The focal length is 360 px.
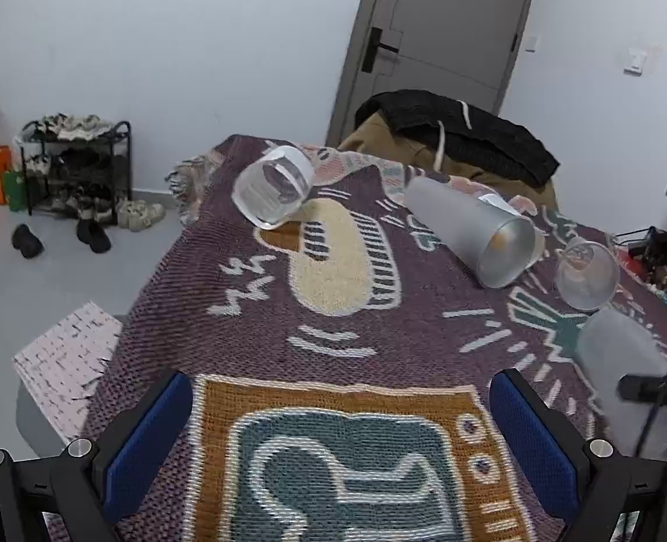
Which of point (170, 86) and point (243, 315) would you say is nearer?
point (243, 315)

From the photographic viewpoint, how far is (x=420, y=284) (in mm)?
332

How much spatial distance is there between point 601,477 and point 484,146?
82.1 cm

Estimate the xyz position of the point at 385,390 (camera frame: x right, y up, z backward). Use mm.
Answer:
(33, -75, -215)

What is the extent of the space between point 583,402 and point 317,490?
232 millimetres

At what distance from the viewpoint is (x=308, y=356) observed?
22.7 cm

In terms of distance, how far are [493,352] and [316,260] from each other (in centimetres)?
17.5

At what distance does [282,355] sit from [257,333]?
24mm

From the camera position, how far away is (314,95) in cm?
155.6

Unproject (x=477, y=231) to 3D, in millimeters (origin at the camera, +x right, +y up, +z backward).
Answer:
(145, 40, -337)

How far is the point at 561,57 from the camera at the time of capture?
1.16 metres

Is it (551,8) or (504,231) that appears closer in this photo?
(504,231)

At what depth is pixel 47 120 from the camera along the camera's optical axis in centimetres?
120.5

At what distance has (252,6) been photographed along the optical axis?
4.154ft

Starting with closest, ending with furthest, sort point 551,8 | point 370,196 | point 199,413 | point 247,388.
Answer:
1. point 199,413
2. point 247,388
3. point 370,196
4. point 551,8

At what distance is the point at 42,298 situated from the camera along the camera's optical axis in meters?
1.06

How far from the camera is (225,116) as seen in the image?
1.55 meters

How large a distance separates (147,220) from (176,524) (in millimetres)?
1740

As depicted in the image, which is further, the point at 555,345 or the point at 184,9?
the point at 184,9

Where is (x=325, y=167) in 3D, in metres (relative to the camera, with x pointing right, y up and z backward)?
(-0.012, 0.151, -0.507)

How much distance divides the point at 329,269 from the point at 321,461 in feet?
0.60

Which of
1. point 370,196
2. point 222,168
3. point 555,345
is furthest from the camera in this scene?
point 370,196

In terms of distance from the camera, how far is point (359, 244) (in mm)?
370
